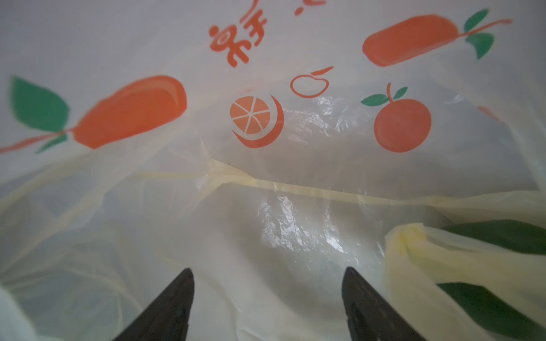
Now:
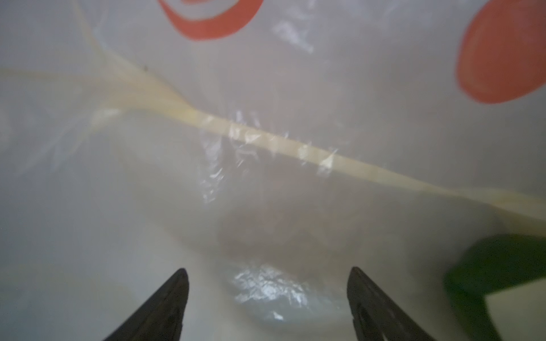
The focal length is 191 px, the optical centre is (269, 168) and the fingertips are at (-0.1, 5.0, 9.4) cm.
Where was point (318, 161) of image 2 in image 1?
[322, 195]
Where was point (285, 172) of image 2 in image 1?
[305, 206]
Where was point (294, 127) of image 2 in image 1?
[306, 180]
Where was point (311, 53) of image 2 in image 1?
[308, 144]
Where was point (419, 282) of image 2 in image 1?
[401, 259]
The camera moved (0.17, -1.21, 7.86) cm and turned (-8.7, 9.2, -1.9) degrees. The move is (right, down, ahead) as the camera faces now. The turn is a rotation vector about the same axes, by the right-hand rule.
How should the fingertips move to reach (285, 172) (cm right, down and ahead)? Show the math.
Same point in image 1: (305, 206)
Lens distortion: small, but non-square pixels can throw off triangulation
Estimated depth ≈ 14.1 cm
Right of the camera = (x − centre x) × depth / focal length = (285 − 269) × 14.1 / 191 = 1.2 cm
Down from the camera = (y − centre y) × depth / focal length = (172 − 168) × 14.1 / 191 = 0.3 cm
From the fingertips = (right, down, depth) − fingertips = (1.2, 0.3, 14.1) − (-0.1, 5.0, 9.4) = (1.3, -4.7, 4.7) cm
Between the fingers? no
